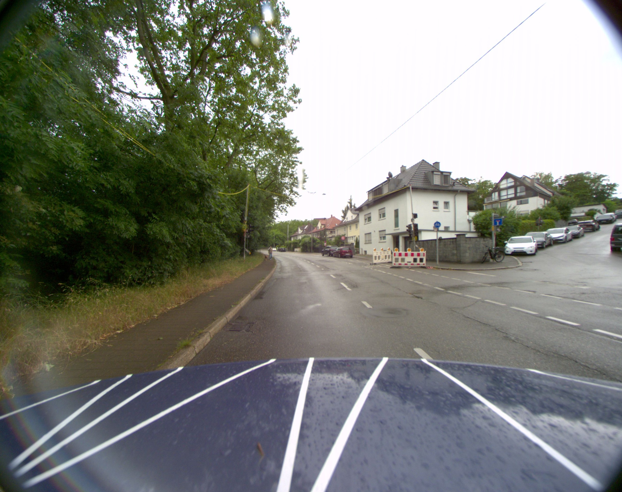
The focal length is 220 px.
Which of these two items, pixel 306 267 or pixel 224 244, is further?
pixel 306 267

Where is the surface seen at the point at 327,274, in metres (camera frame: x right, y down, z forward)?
(0.92, 1.53, 12.95)

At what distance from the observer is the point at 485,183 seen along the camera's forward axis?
70.0m

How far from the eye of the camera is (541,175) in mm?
78197

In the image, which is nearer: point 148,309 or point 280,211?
point 148,309

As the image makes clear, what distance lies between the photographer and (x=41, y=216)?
3.69 m

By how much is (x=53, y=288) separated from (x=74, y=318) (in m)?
2.96

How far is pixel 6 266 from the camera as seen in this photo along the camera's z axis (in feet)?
11.3

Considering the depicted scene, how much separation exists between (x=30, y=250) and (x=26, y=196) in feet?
3.12

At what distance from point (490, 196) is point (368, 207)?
43.4 metres

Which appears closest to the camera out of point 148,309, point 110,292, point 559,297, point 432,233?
point 148,309

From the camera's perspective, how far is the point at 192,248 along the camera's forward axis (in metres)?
9.39

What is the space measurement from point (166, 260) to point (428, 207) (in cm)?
2510

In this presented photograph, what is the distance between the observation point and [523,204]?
48898 mm

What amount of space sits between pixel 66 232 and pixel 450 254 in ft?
58.9

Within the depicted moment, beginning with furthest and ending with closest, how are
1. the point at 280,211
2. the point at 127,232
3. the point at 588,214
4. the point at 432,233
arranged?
the point at 588,214, the point at 280,211, the point at 432,233, the point at 127,232

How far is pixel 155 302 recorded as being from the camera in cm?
517

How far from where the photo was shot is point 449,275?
1122 centimetres

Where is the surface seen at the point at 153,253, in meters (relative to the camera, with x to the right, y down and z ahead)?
(-4.64, 0.15, 6.40)

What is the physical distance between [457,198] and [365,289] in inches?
918

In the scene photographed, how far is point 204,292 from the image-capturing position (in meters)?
7.21

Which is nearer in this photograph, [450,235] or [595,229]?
[450,235]

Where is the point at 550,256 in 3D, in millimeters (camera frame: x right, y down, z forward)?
(17571, 594, 16110)
